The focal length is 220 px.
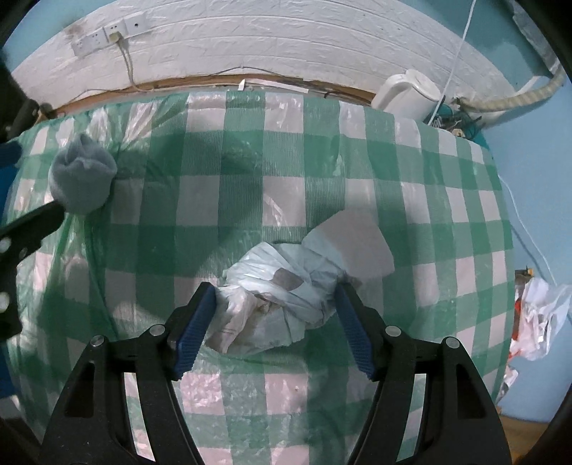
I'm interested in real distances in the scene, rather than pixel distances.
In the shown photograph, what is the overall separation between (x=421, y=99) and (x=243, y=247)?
0.58 m

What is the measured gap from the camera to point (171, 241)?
0.448 feet

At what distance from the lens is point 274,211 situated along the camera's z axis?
0.15 metres

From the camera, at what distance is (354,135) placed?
15.5 centimetres

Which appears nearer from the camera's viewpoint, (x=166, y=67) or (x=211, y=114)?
(x=211, y=114)

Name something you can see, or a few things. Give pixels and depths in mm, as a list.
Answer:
- tabletop (447, 200): 161 mm

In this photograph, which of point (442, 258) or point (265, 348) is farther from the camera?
point (442, 258)

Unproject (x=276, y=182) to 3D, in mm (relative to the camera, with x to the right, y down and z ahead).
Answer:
(0, -34, 150)

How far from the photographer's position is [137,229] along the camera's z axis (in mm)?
134

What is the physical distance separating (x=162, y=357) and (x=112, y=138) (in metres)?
0.17

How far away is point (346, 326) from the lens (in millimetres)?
93

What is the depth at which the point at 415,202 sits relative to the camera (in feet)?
0.52

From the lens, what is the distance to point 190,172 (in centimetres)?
14.3

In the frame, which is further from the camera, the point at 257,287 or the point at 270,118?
the point at 270,118

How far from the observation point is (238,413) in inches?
4.49

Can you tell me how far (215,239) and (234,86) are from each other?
0.69 meters

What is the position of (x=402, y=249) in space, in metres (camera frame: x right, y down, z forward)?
(0.098, 0.014, 0.152)

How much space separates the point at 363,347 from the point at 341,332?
71 millimetres
